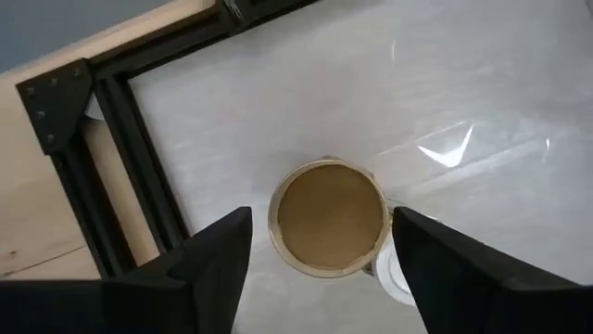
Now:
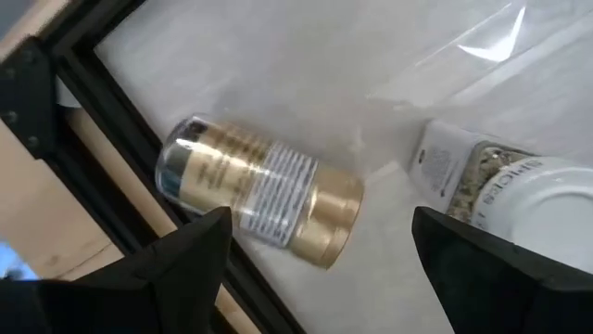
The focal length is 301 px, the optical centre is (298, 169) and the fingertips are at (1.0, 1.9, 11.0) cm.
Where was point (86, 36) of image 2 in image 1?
[128, 69]
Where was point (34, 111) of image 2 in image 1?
[62, 115]
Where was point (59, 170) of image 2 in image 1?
[62, 168]
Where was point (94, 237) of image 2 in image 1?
[65, 240]
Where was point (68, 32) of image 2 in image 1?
[116, 62]
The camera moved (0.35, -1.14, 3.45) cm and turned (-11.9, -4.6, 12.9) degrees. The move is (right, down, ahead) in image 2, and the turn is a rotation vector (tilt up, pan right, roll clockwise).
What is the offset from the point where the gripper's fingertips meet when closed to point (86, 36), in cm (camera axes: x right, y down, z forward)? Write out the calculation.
Match in image 1: (128, 69)
Lens distortion: small
Corrected for the turn = (128, 69) rotated by (11.9, 4.6, -12.9) degrees = (121, 42)
Disparity in x = 121 - 86 = 35 px
Pixels from centre = 121 - 298 = -177 px
Depth = (focal length × move right - pixels from centre × move ahead) / disparity = (301 × 0.35 - (-177) × 3.45) / 35 = (105.35 - (-610.65)) / 35 = 716 / 35 = 20.5 cm
Right of the camera ≈ -14.6 cm
Down from the camera ≈ -9.2 cm
Offset = (right, down, depth) - fingertips = (-14.6, -9.2, 20.5) - (1.0, 1.9, 11.0) = (-15.6, -11.1, 9.5) cm
Between the fingers? no
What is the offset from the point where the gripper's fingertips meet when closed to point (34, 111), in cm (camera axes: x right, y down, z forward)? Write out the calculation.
Match in image 1: (62, 115)
Lens distortion: small
Corrected for the turn = (62, 115) rotated by (11.9, 4.6, -12.9) degrees = (78, 105)
Disparity in x = 78 - 34 = 44 px
Pixels from centre = 78 - 298 = -220 px
Depth = (focal length × move right - pixels from centre × move ahead) / disparity = (301 × 0.35 - (-220) × 3.45) / 44 = (105.35 - (-759)) / 44 = 864.35 / 44 = 19.6 cm
Right of the camera ≈ -17.4 cm
Down from the camera ≈ -3.8 cm
Offset = (right, down, depth) - fingertips = (-17.4, -3.8, 19.6) - (1.0, 1.9, 11.0) = (-18.4, -5.7, 8.6) cm
Between the fingers? no
